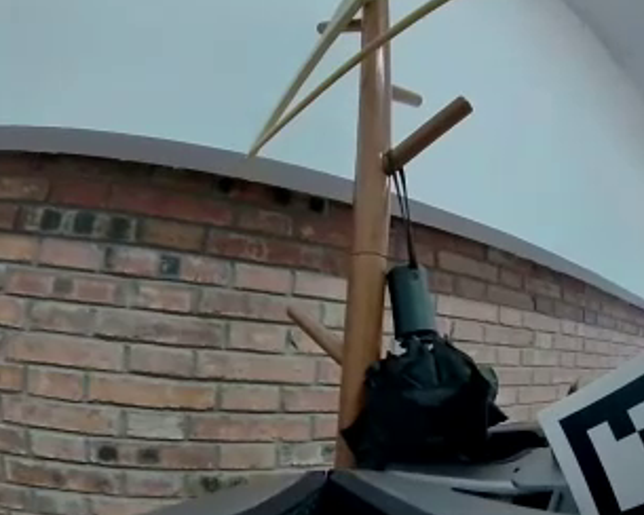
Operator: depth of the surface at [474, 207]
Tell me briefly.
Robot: The depth of the surface at [474, 207] is 26.3in.
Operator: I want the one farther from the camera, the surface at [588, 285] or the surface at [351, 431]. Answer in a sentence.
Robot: In terms of distance to the camera, between the surface at [588, 285] and the surface at [351, 431] the larger belongs to the surface at [588, 285].
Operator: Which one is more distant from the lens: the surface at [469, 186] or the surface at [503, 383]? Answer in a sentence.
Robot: Of the surface at [469, 186] and the surface at [503, 383], the camera is farther from the surface at [503, 383].
